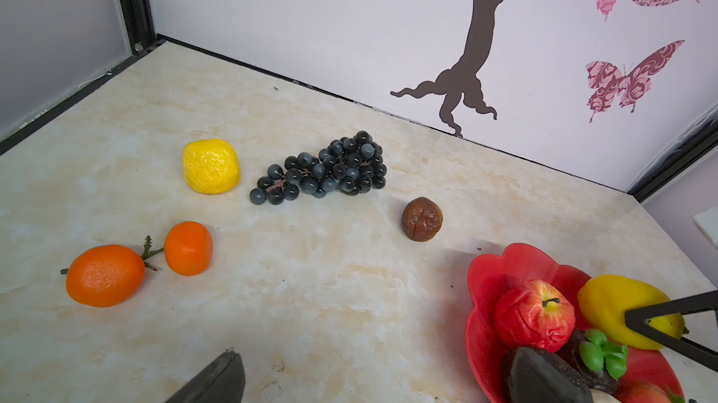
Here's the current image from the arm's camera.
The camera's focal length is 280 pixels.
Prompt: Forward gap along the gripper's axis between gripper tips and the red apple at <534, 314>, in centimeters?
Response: 13.7 cm

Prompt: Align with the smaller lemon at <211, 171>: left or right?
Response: Left

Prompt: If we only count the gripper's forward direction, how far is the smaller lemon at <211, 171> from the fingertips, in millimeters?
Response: 208 mm

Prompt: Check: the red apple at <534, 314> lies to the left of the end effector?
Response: No

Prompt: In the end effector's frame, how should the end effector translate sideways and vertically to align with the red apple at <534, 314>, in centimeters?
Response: 15.5 cm to the right / 12.0 cm down

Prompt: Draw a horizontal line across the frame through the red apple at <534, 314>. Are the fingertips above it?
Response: No

